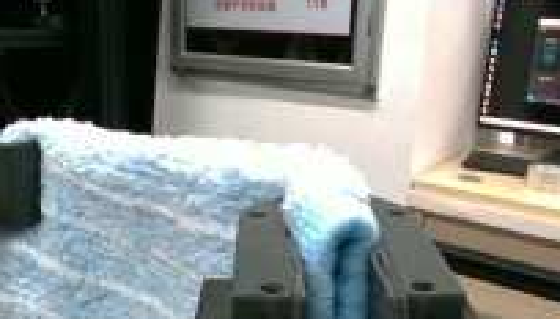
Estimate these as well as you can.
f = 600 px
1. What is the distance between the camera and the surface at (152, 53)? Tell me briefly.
Depth: 1.5 m.
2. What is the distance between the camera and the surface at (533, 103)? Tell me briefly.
Depth: 1.6 m.
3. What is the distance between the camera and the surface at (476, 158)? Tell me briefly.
Depth: 1.5 m.
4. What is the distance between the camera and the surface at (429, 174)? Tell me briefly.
Depth: 1.4 m.
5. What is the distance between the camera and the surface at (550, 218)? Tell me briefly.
Depth: 1.2 m.
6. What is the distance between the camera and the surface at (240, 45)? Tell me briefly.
Depth: 1.6 m.
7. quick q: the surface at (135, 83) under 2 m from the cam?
yes
